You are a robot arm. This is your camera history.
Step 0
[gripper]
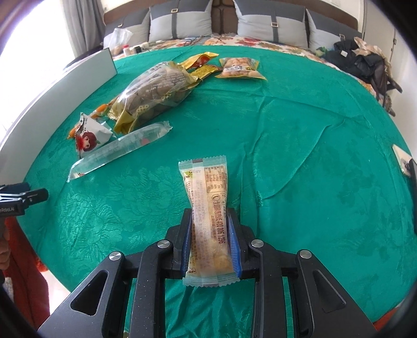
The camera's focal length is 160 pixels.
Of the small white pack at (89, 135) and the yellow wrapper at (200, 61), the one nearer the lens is the small white pack.
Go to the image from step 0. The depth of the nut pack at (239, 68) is 24.3 cm.
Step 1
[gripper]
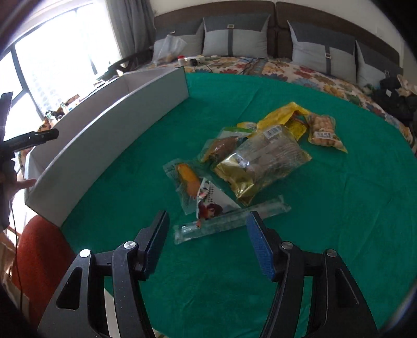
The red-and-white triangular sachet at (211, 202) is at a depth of 16.9 cm.
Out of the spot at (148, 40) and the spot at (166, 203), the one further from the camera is the spot at (148, 40).
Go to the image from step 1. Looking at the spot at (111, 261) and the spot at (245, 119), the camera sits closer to the spot at (111, 261).
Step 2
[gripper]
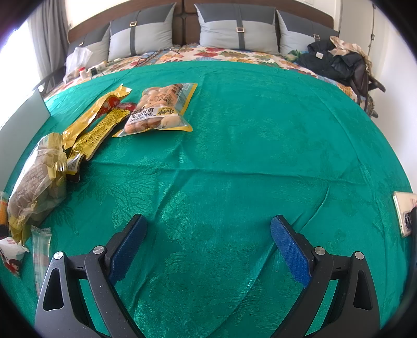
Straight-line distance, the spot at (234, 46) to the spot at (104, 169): 110.6 cm.
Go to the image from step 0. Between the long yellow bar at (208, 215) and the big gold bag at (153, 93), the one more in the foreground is the long yellow bar.
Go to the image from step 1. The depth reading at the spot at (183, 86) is 40.4 cm.
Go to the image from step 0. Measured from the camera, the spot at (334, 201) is 12.2 cm away.
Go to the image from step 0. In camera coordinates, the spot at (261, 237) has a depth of 11.4 cm.
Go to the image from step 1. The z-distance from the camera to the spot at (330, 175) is 21.3 cm.
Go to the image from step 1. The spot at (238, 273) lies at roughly 15.5 cm from the camera.
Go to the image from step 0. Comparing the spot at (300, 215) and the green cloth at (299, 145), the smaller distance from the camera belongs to the spot at (300, 215).
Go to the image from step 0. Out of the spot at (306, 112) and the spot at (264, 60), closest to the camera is the spot at (306, 112).
